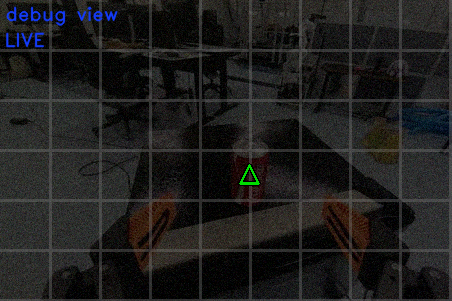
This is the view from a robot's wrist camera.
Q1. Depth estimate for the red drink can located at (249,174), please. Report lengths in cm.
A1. Roughly 28.0 centimetres from the viewpoint.

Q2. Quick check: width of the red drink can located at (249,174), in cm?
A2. My estimate is 5.5 centimetres.

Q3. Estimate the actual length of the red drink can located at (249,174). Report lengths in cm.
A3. 11.2 centimetres, roughly.

